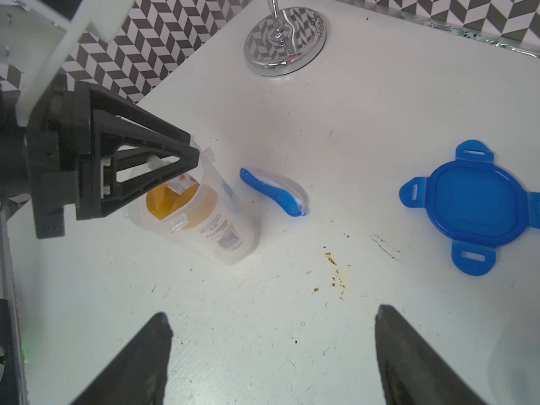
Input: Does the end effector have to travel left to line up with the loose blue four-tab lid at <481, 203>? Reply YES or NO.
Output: NO
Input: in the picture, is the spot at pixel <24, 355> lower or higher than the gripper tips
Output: lower
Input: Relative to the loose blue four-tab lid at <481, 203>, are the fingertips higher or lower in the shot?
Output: lower
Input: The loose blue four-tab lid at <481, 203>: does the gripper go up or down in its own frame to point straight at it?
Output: down
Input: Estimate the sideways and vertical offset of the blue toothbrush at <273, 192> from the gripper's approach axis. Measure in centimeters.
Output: right 2 cm, down 9 cm
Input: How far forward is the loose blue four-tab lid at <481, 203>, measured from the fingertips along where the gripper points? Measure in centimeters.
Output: around 17 cm
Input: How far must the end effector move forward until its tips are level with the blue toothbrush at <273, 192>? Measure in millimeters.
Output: around 228 mm
